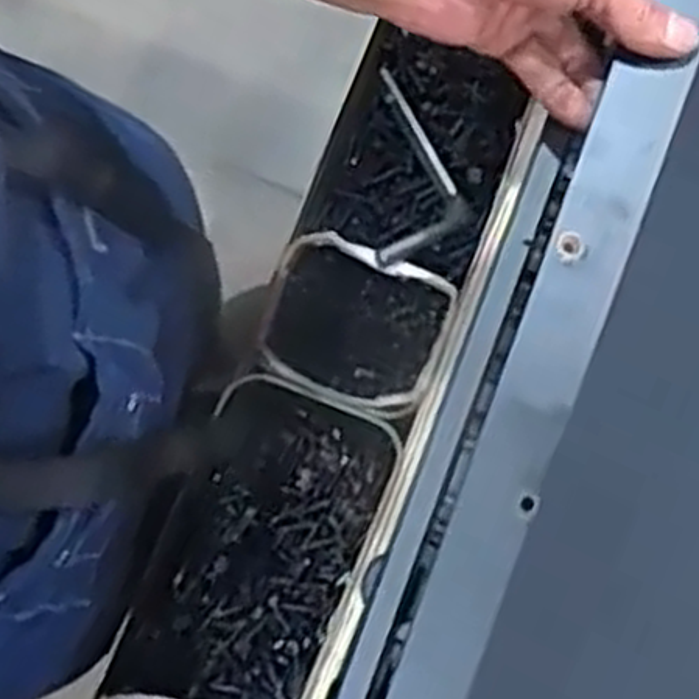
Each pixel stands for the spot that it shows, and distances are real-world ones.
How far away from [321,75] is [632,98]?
3.215ft

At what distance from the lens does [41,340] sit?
19.85 inches

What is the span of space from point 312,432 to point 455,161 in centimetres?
21.6

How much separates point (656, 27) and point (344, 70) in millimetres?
980

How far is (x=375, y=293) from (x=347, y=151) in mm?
108

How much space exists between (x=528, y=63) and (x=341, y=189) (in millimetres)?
334

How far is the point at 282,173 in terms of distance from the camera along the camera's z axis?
1.465 meters

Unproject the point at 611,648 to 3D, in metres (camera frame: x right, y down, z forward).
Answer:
(0.120, 0.135, 0.548)

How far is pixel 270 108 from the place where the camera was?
145.2 centimetres

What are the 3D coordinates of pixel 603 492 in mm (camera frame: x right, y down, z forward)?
(120, 67, 560)

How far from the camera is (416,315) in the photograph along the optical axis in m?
0.816

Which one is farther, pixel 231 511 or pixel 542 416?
pixel 231 511

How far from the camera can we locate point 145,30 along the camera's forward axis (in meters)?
1.441

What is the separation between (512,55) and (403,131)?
0.313m

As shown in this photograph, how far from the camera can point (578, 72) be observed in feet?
1.701

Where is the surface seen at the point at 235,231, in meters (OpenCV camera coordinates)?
(-0.140, -0.148, 1.469)

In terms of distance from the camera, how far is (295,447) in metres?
0.839

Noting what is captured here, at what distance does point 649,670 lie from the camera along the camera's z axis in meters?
0.542

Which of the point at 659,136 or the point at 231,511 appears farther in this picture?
the point at 231,511

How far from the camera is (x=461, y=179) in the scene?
2.673 ft
